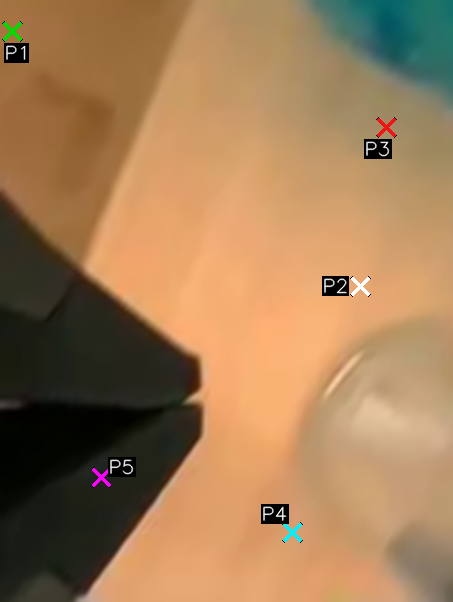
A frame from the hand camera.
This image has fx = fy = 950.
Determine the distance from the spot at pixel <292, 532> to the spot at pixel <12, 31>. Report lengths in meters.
0.18
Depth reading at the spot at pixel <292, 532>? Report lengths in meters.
0.24
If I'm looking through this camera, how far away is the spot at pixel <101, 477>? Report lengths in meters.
0.08
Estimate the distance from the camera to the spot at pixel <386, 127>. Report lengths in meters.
0.20
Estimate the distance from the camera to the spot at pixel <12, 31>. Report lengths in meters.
0.30
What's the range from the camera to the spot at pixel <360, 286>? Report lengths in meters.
0.22
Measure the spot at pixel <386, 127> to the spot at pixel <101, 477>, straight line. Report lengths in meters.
0.14
